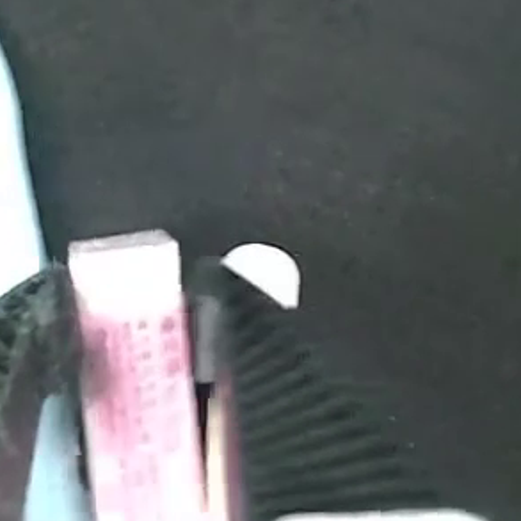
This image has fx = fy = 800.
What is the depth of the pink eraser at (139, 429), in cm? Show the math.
Actual size ≈ 1.7 cm
Endpoints: (85, 434), (195, 424)
Size in pixels = √((195 − 85)² + (434 − 424)²) = 110 px
Depth = focal length × actual size / size in pixels = 800 × 1.7 / 110 = 12.4 cm
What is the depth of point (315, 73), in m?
0.129
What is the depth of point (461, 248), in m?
0.132
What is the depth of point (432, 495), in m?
0.086
